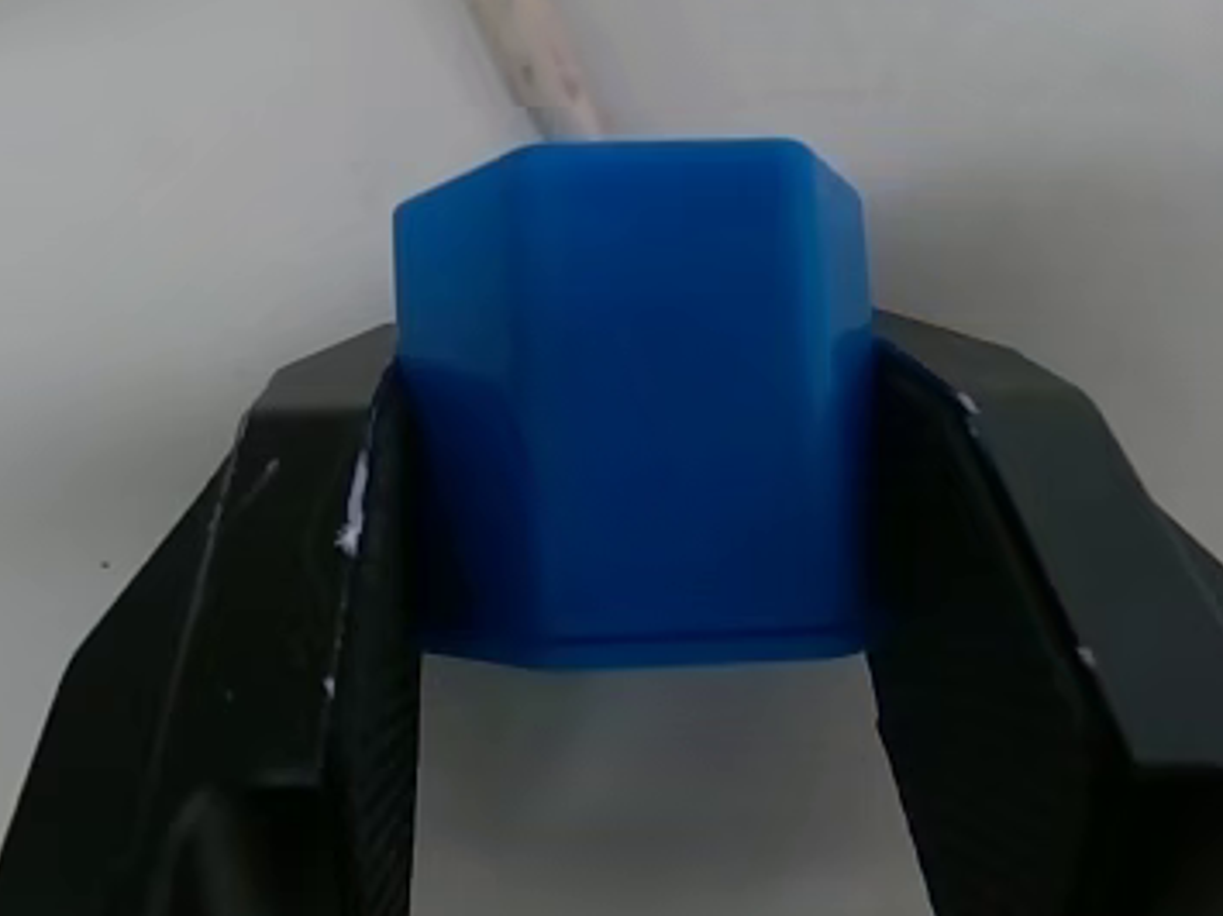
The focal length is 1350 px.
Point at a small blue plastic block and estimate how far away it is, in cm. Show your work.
Position in the image: (632, 321)
Edges: (627, 142), (645, 662)
Size in pixels = √((645 − 627)² + (662 − 142)²) = 520 px
Real size ≈ 3.0 cm
Distance from the camera = focal length × real size / size in pixels = 1350 × 3.0 / 520 = 7.8 cm
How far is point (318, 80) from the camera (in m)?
0.11
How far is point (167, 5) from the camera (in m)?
0.11
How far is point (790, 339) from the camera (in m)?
0.08
